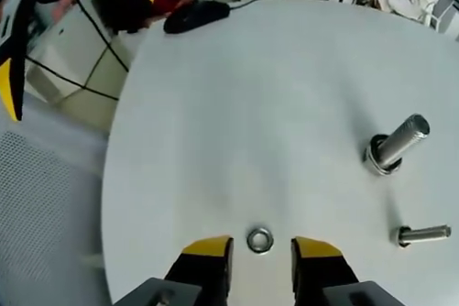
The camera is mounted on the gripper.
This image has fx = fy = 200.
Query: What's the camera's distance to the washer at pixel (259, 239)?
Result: roughly 13.4 centimeters
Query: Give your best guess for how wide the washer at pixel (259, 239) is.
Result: roughly 1.9 centimeters
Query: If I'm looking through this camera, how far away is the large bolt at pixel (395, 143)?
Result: roughly 11.2 centimeters
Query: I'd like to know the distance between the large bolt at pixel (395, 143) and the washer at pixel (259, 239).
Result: roughly 12.1 centimeters
